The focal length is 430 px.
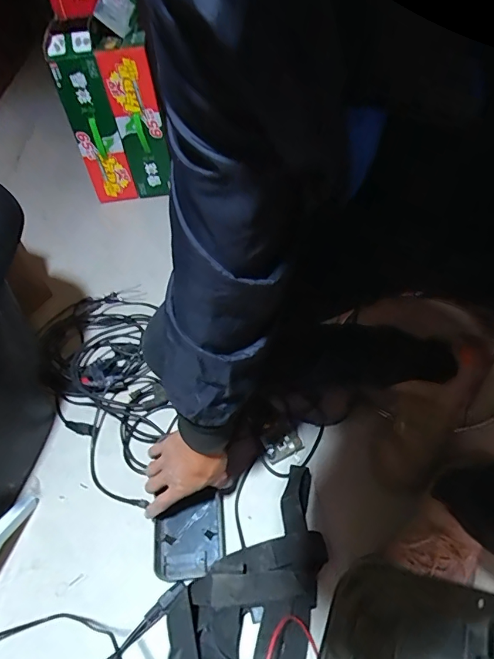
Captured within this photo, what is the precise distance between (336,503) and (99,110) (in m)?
1.087

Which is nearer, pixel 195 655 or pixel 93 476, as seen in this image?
pixel 195 655

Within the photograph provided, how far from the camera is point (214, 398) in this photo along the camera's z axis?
46.1 cm

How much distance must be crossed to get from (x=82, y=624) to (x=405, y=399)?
56.9cm

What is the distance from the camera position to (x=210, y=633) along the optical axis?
0.536m

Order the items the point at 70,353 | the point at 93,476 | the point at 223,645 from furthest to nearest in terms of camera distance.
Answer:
the point at 70,353 > the point at 93,476 > the point at 223,645

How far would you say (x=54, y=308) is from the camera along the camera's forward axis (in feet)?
3.450

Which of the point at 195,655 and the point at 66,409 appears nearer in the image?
the point at 195,655

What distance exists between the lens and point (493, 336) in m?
0.698

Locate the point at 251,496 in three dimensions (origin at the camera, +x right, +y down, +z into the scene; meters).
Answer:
(0.007, 0.272, 0.695)

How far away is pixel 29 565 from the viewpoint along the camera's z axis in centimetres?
65.1

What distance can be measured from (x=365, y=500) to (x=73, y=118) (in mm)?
1132

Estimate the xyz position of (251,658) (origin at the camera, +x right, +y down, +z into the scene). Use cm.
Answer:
(0.6, 43.8, 56.8)

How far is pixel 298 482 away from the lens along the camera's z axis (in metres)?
0.655

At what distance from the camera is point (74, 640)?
588 millimetres

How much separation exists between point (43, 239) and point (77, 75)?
426mm

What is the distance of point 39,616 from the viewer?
60.2cm

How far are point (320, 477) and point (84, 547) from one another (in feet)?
1.273

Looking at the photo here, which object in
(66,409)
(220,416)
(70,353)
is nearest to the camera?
(220,416)

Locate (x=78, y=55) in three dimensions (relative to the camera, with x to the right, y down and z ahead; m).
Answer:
(-0.407, -0.660, 1.027)

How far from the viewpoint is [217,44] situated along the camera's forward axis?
0.685 ft

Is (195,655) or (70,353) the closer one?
(195,655)

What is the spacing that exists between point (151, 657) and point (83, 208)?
1.240m
